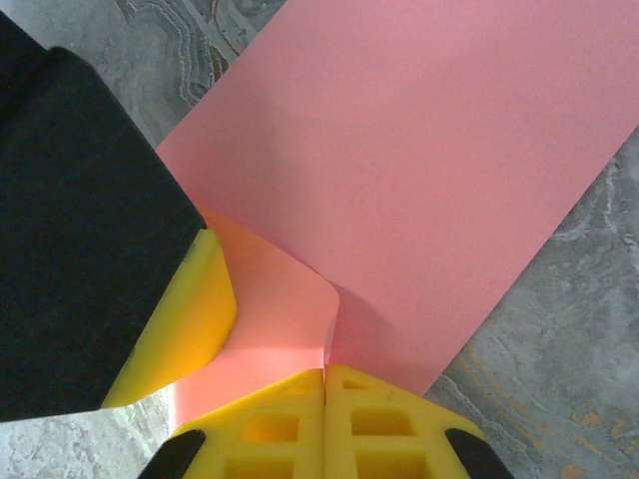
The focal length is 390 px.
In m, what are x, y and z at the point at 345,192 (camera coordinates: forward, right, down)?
(0.106, 0.007, -0.013)

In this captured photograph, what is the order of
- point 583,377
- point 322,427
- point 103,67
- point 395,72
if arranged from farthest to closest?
1. point 103,67
2. point 395,72
3. point 583,377
4. point 322,427

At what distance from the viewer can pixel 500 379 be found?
9.0cm

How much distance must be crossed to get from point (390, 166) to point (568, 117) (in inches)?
1.81

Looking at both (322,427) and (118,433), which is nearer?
(322,427)

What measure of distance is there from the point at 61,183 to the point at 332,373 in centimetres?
6.3

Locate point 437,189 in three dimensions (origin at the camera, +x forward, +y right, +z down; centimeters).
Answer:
(10.1, 3.0, -1.3)

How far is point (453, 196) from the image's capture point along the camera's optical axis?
10.0 cm

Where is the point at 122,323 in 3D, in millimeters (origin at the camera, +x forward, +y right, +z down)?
(64, -33, 14)

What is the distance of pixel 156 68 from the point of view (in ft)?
0.42

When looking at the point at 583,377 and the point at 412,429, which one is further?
the point at 583,377

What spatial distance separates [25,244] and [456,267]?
86 mm

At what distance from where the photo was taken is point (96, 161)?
0.199 feet

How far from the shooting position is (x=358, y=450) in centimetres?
5.8

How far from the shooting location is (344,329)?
0.10 metres

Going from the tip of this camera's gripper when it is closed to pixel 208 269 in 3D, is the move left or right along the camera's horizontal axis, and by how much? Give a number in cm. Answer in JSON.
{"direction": "left", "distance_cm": 2.3}

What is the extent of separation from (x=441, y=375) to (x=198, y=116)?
10.1cm

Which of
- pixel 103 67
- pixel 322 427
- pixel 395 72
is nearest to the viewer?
pixel 322 427

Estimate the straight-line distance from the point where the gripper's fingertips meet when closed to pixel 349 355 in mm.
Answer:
10

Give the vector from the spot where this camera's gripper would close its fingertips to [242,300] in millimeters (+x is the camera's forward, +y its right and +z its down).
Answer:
(11, -22, -19)

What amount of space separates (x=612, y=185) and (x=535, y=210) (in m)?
0.02

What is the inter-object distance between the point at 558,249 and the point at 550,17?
6.3 centimetres

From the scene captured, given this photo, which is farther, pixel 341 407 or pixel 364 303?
pixel 364 303

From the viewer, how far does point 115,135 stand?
6.2 centimetres

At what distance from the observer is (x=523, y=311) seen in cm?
9.1

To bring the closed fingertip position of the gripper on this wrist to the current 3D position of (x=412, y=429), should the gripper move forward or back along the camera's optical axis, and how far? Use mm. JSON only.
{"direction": "back", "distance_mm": 28}

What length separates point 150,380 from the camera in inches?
2.75
